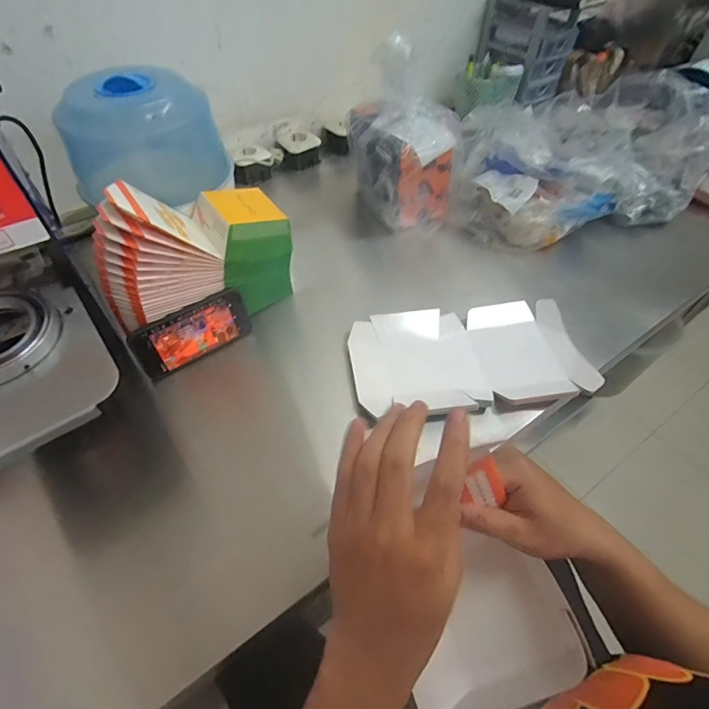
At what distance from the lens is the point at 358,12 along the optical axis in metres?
0.846

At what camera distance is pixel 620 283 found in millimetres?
931

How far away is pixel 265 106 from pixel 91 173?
45.8 centimetres

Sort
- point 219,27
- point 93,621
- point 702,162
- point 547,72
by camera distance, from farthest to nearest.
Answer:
point 547,72 → point 702,162 → point 219,27 → point 93,621

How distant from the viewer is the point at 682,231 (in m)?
0.780

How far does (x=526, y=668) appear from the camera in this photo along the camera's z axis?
0.333 m

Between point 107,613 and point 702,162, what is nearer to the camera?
point 107,613

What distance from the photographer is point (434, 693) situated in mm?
346

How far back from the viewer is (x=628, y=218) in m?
0.770

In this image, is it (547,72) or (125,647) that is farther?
(547,72)

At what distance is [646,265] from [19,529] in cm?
117.8

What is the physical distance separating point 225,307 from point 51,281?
0.199 m

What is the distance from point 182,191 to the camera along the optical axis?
1.938 feet

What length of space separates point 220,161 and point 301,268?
424mm

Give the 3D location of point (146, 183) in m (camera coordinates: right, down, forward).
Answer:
(-0.283, -0.233, 0.559)

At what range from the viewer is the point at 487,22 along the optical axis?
1004mm

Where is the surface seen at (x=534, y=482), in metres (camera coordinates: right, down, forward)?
(0.140, 0.100, 0.319)

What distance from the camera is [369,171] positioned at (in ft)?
2.486

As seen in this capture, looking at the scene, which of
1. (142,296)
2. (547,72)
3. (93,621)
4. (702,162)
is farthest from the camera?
(547,72)

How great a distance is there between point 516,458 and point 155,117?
22.14 inches

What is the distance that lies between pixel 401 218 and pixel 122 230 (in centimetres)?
46.3

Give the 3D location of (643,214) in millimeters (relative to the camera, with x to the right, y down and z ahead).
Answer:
(541, -263, 769)

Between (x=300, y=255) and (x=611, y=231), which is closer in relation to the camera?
(x=611, y=231)
